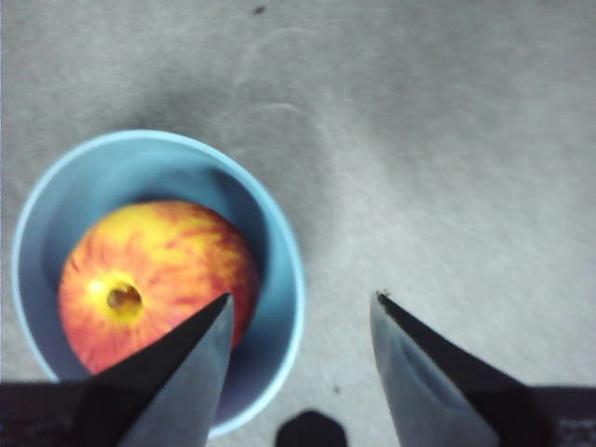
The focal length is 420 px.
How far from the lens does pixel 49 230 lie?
17.6 centimetres

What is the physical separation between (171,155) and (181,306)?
0.064m

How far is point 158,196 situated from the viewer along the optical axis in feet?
0.645

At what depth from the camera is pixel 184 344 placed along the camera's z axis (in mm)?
94

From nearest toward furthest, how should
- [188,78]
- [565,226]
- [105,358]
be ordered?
1. [105,358]
2. [565,226]
3. [188,78]

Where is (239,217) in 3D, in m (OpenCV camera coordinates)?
(-0.030, -0.002, 0.194)

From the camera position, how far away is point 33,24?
0.721 ft

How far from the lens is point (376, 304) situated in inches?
4.86

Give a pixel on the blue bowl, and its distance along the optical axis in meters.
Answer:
(280, 280), 0.176 meters

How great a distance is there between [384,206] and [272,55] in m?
0.091

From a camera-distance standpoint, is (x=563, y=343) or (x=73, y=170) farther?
(x=563, y=343)

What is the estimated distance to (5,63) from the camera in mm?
225

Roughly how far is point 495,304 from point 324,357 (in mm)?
87

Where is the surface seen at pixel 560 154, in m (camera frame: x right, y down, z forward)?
(0.113, -0.030, 0.188)

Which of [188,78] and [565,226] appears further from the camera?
[188,78]

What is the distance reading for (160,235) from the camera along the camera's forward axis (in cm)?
15.3

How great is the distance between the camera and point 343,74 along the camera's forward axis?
199 mm
